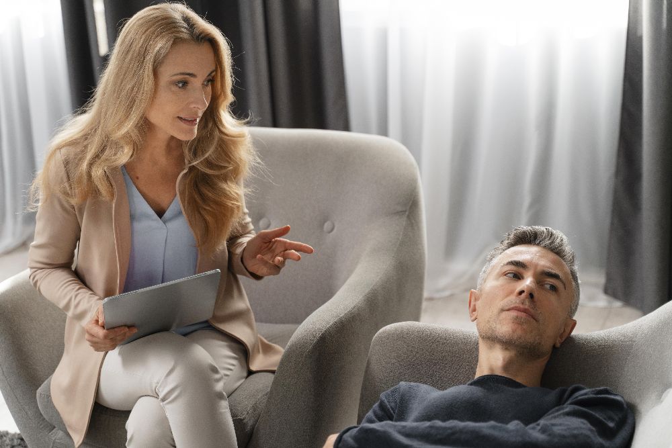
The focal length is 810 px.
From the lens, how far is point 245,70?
3.12 m

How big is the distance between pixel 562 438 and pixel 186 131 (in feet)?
3.44

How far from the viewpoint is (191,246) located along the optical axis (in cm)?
192

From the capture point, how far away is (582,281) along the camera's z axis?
3182mm

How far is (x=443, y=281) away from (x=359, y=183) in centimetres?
119

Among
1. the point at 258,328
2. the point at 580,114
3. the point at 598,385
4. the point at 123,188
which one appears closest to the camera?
the point at 598,385

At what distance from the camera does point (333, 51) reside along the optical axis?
305cm

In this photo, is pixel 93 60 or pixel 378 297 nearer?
pixel 378 297

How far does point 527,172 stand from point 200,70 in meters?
1.68

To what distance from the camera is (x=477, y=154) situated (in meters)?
3.19

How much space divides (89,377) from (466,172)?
1.88 metres

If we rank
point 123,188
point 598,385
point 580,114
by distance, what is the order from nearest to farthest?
point 598,385 < point 123,188 < point 580,114

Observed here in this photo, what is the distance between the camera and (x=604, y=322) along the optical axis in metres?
2.98

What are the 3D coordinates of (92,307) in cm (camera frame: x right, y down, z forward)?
(-53, 18, 176)

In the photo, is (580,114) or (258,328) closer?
(258,328)

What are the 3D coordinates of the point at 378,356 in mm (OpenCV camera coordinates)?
(88, 277, 1681)

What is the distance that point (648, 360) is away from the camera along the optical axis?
148 centimetres

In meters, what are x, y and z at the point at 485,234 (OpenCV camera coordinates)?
(0.60, 0.04, 3.26)

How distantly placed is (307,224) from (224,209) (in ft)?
1.32

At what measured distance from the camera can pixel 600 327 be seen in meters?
2.93

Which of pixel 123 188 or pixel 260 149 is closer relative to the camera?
pixel 123 188

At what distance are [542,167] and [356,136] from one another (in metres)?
1.10

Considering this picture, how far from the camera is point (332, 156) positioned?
2.29 metres
